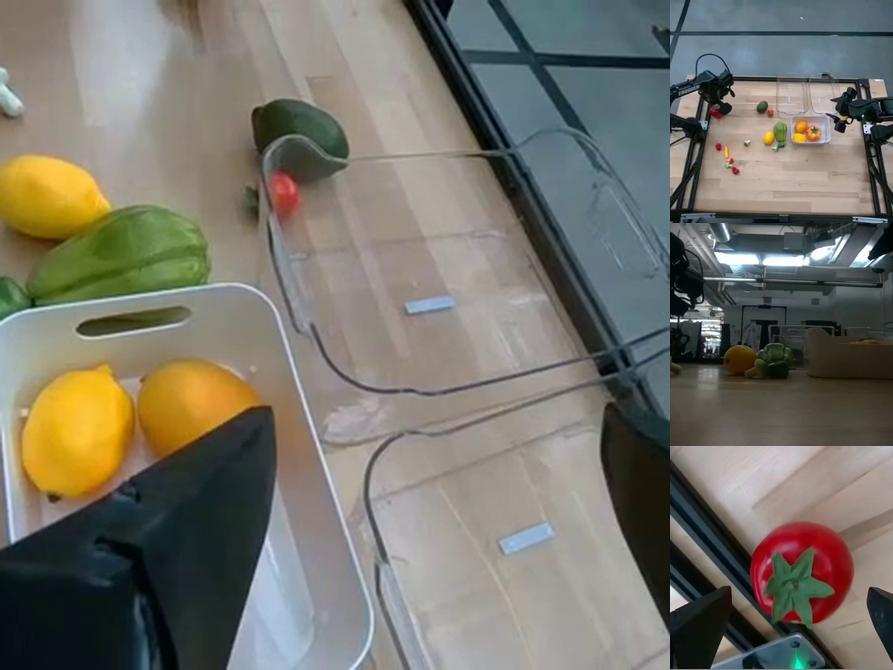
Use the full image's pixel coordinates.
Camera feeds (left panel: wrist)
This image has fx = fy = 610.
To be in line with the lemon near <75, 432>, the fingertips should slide 16 cm to the left.
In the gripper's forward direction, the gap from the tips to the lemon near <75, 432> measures 16 cm.
